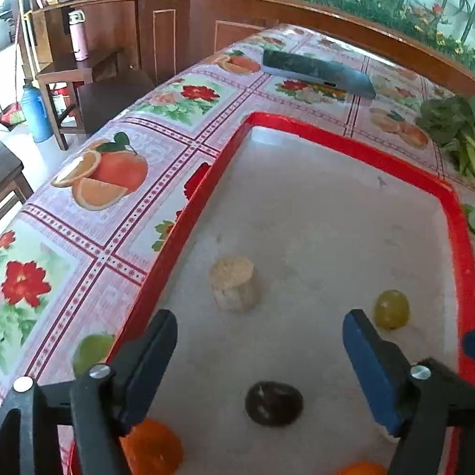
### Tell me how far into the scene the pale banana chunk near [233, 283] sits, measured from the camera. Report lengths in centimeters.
Maybe 14.5 cm.

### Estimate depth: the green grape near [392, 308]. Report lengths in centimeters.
About 15.5 cm.

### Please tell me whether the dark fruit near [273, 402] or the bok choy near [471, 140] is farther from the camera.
I'd go with the bok choy.

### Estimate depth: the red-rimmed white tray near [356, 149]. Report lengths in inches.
It's roughly 9.0 in from the lens.

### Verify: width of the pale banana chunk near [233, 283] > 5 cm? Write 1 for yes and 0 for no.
0

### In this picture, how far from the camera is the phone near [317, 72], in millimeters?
The depth is 343 mm.

